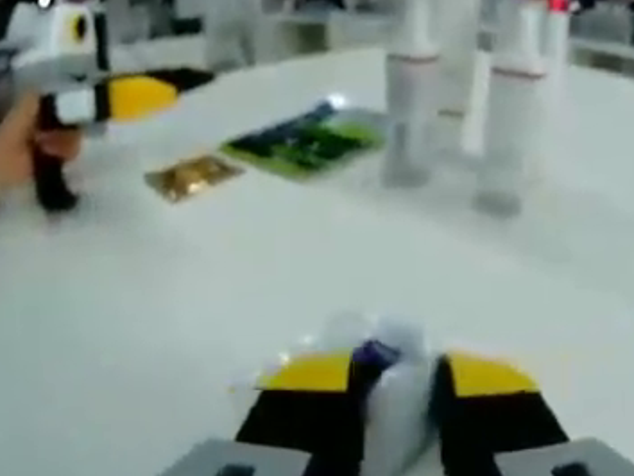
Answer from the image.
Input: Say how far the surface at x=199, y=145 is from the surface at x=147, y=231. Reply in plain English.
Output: Best guess: 146 millimeters.
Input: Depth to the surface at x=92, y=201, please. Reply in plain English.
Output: I'd estimate 270 millimeters.
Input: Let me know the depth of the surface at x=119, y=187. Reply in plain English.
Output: It's roughly 287 millimeters from the lens.
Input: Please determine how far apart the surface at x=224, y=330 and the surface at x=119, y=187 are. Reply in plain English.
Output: Somewhere around 198 millimeters.
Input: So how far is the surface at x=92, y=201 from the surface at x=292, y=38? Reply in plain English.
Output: Roughly 3345 millimeters in a straight line.
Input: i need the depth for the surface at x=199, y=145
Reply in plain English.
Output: That's 346 millimeters.
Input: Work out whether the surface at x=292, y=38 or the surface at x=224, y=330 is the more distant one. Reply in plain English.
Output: The surface at x=292, y=38 is farther.
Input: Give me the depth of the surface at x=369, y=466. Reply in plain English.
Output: Maybe 96 millimeters.
